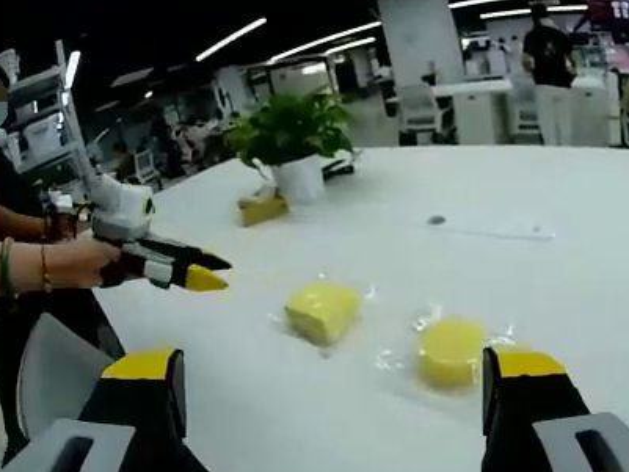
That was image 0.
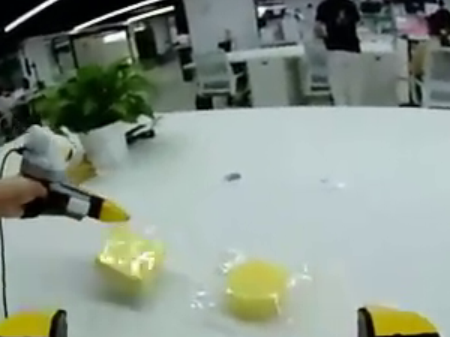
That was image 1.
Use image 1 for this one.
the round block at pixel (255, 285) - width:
2.9 in
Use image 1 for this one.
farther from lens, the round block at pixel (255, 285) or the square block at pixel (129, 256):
the square block
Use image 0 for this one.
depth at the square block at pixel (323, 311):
16.6 in
